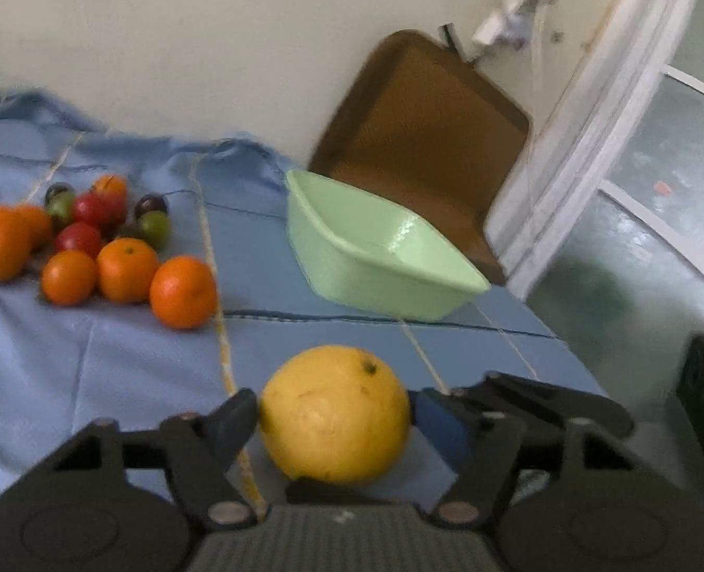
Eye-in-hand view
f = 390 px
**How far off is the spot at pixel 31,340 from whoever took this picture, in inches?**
5.2 in.

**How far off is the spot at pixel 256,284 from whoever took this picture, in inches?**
10.3 in.

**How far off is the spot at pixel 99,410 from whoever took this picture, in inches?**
5.1 in.

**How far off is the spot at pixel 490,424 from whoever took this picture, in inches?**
3.8 in.

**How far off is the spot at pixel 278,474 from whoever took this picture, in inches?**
5.9 in.

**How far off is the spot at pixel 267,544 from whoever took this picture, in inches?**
1.9 in.

